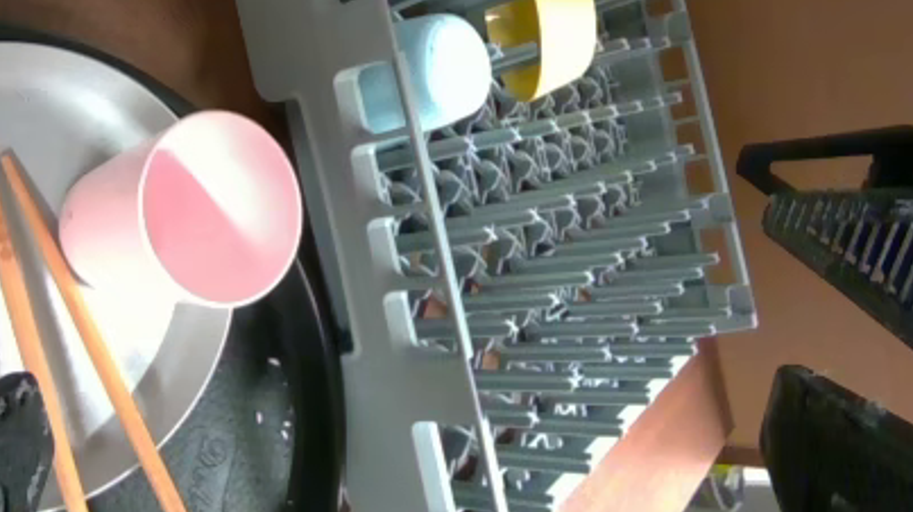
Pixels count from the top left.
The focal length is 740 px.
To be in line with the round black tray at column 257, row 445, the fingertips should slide 3 inches left.
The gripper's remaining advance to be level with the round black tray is 8 inches.
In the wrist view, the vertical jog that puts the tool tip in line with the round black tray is 9 inches down.
